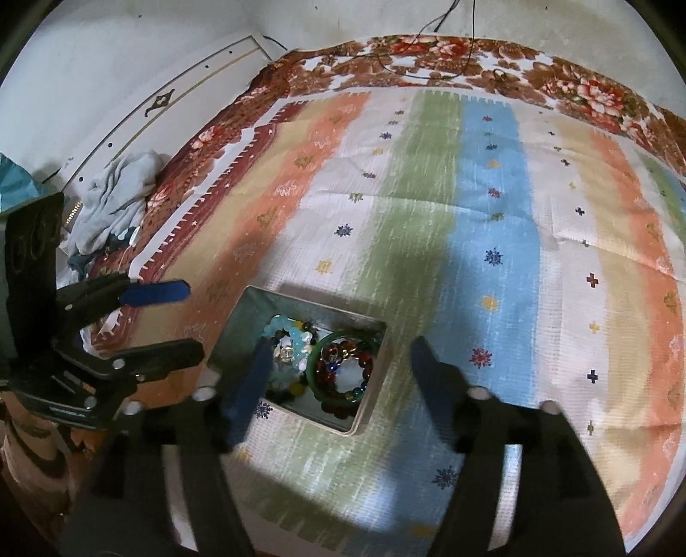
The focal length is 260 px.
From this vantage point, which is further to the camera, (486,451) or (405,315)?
(405,315)

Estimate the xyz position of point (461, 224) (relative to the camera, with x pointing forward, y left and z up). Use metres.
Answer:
(0.297, -0.146, 0.065)

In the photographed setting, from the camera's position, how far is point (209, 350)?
0.280 meters

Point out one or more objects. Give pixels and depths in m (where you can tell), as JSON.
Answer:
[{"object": "floral blanket", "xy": [429, 55]}, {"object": "square metal tin", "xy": [240, 312], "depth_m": 0.244}, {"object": "striped cloth", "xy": [472, 214], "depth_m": 0.300}, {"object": "crumpled grey cloth", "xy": [116, 202]}, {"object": "dark red bead bracelet", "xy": [339, 353]}]

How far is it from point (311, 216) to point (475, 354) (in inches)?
10.83

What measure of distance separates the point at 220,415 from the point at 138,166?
76.4cm

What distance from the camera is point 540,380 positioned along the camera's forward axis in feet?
0.607

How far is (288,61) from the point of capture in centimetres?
78.2

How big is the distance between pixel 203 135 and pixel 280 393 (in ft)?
2.643

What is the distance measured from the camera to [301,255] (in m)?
0.332

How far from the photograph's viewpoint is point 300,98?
2.098 feet

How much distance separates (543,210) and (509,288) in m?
0.143

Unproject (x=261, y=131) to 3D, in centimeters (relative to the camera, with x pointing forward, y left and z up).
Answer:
(57.1, 20.7, 37.0)

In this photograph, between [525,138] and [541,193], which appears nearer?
[541,193]

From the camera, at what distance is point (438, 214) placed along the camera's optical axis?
0.314 metres

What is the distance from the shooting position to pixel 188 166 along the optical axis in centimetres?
58.8

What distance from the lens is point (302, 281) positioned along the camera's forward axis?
0.312 m

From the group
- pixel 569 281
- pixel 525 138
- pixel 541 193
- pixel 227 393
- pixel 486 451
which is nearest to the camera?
pixel 486 451
